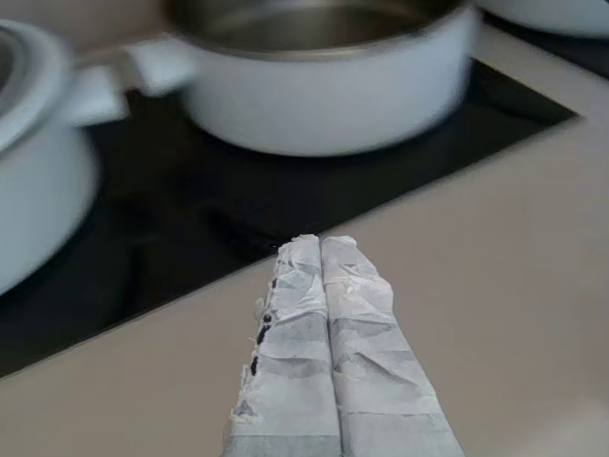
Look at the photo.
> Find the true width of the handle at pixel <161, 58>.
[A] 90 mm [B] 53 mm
B
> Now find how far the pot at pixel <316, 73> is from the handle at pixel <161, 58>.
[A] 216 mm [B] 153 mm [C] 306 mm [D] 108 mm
B
